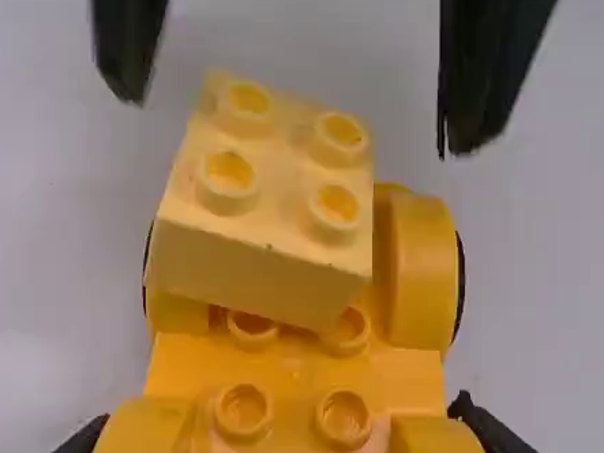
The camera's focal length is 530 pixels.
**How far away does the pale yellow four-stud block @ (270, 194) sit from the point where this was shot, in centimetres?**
8.2 cm

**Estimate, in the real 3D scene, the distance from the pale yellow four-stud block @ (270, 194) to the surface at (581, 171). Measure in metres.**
0.126 m

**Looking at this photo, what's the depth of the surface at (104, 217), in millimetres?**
135 mm

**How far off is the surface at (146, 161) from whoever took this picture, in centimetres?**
14.9 cm

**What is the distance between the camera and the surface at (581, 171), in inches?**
6.6 in

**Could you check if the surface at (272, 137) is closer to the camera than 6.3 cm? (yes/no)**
no

